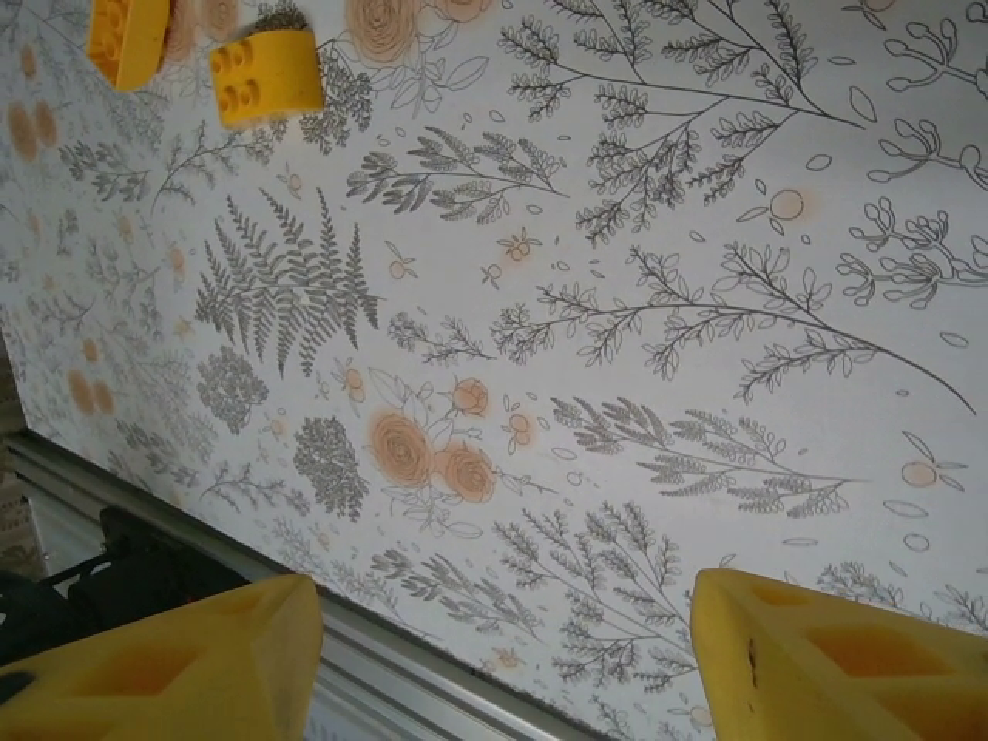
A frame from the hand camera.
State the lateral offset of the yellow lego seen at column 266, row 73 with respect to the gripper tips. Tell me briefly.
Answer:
0.099 metres left.
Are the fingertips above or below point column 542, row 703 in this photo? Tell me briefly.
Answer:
The fingertips appear above point column 542, row 703 in the photo.
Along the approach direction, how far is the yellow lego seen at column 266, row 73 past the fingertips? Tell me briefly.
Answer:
Looks like 0.218 metres.
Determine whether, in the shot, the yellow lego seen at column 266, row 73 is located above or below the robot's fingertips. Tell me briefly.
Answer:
In the shot, the yellow lego seen at column 266, row 73 is above the robot's fingertips.
